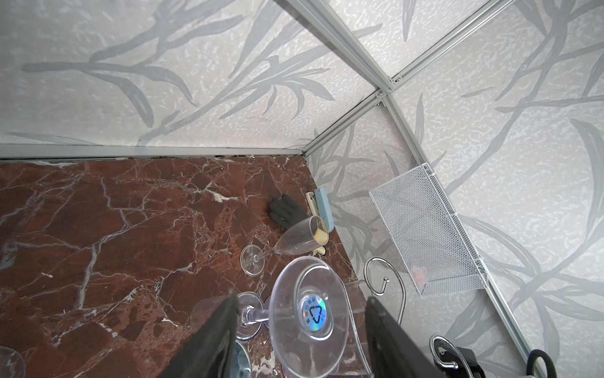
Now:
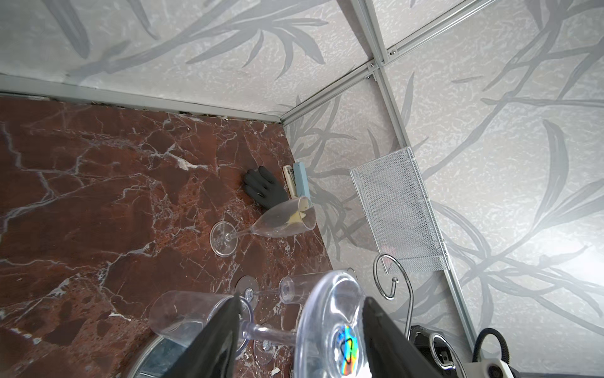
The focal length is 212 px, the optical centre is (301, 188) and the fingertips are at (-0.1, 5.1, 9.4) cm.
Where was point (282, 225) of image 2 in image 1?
[299, 243]
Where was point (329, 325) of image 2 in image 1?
[299, 294]
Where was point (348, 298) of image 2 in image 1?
[319, 278]
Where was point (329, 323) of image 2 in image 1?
[299, 292]
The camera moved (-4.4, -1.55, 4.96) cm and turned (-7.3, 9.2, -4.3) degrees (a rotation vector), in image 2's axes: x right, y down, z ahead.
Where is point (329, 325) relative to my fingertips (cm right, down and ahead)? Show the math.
Match in image 1: (299, 294)
Lens distortion: small
Without the rotation = (299, 294) rotated by (7.3, -9.2, 4.3) degrees = (259, 262)
Parallax in x = 259 - 329 = -70 px
Pixels from centre = 259 - 301 = -42 px
Depth = (focal length × move right - pixels from centre × move ahead) / parallax = (212 × (-4.4) - (-42) × 4.96) / (-70) = (-932.8 - (-208.32)) / (-70) = -724.48 / (-70) = 10.3 cm
Right of the camera ≈ 1.4 cm
Down from the camera ≈ 6.2 cm
From the fingertips = (right, down, depth) - fingertips = (1.4, 6.2, 10.3) - (-0.1, 5.1, 9.4) = (1.5, 1.1, 0.9) cm
Would closing now pinch that exact spot? maybe
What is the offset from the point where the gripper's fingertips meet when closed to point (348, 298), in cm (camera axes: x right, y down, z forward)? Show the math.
Match in image 1: (319, 278)
Lens distortion: small
Without the rotation = (319, 278) rotated by (7.3, -9.2, 4.3) degrees = (279, 247)
Parallax in x = 279 - 348 = -69 px
Pixels from centre = 279 - 301 = -22 px
Depth = (focal length × move right - pixels from centre × move ahead) / parallax = (212 × (-4.4) - (-22) × 4.96) / (-69) = (-932.8 - (-109.12)) / (-69) = -823.68 / (-69) = 11.9 cm
Right of the camera ≈ 2.7 cm
Down from the camera ≈ 5.8 cm
From the fingertips = (right, down, depth) - fingertips = (2.7, 5.8, 11.9) - (-0.1, 5.1, 9.4) = (2.8, 0.7, 2.5) cm
Would closing now pinch that exact spot? no
